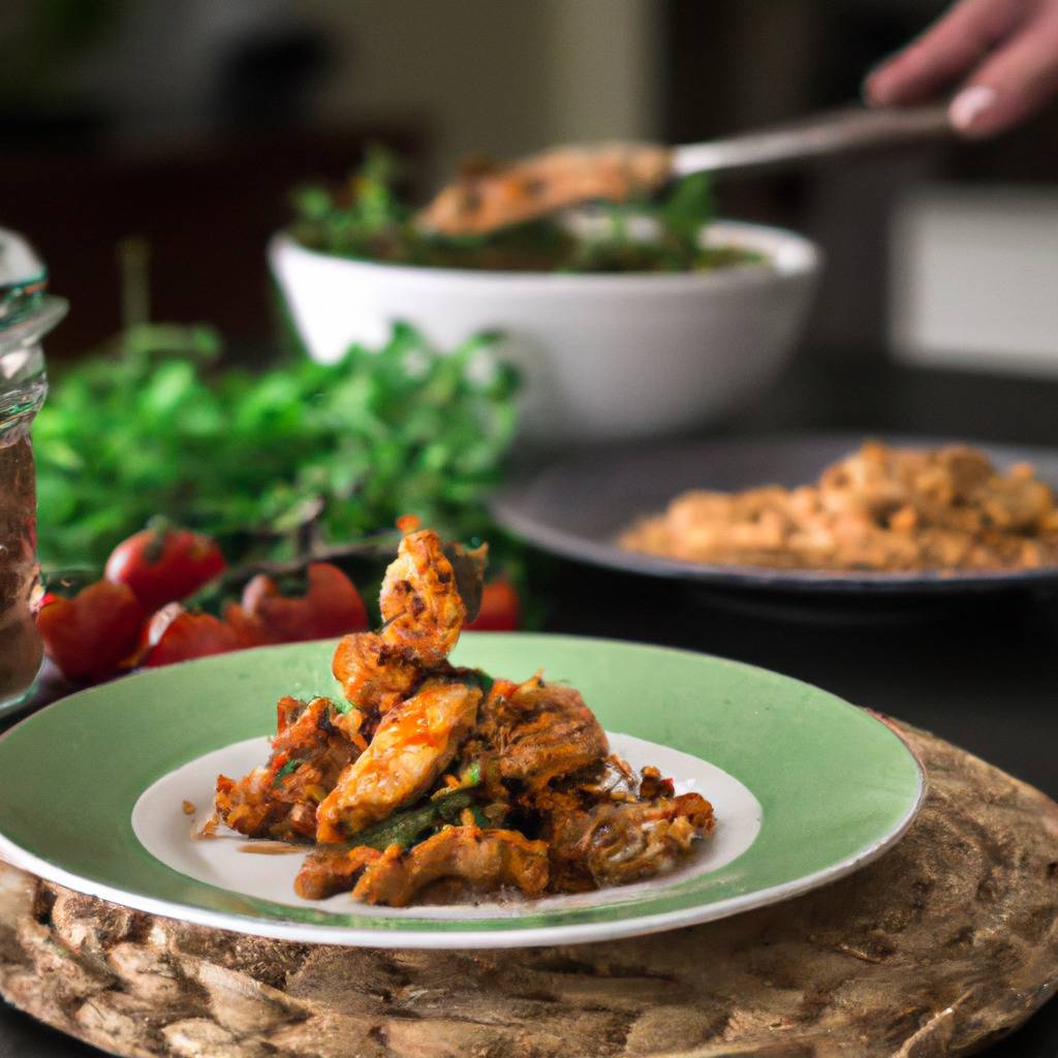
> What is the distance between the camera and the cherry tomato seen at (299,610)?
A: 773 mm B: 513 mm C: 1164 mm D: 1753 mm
A
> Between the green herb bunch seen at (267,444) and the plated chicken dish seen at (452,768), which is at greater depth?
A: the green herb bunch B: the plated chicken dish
A
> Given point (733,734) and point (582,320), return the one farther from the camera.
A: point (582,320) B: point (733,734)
A
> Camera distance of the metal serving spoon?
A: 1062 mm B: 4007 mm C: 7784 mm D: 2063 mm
A
